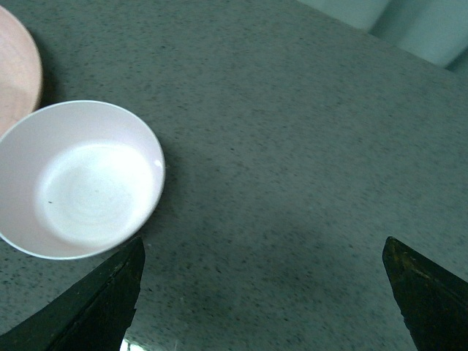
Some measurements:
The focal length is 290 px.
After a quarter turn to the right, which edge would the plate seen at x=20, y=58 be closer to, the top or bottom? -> top
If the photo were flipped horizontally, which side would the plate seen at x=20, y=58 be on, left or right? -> right
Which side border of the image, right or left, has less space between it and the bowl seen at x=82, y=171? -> left
